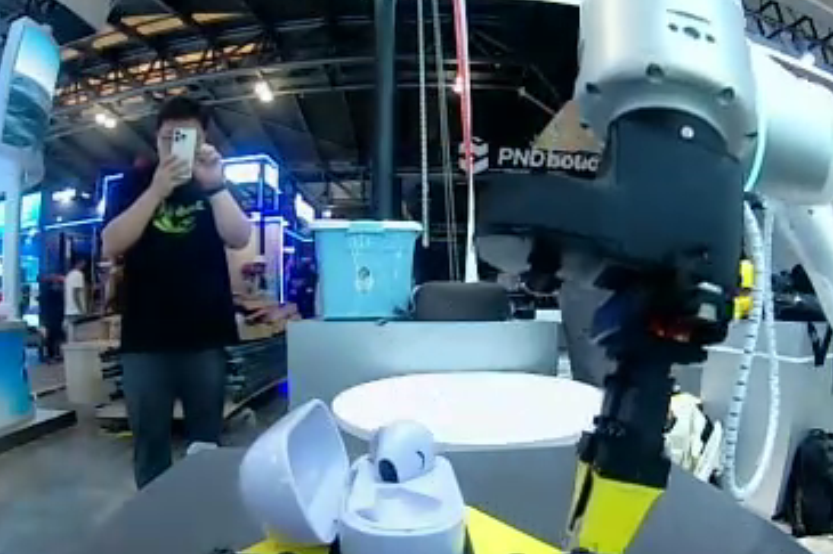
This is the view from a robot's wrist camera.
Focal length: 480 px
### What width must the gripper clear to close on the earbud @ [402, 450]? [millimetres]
That'd be about 14 millimetres.

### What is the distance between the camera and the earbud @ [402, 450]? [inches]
4.0 inches, roughly.

